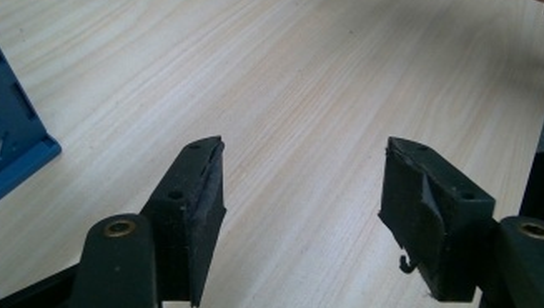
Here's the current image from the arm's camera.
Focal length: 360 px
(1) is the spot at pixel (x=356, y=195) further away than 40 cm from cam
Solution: No.
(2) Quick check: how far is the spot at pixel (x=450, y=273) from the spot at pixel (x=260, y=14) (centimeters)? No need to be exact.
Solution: Roughly 22 cm.
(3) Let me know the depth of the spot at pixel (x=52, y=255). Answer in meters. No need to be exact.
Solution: Roughly 0.15 m.
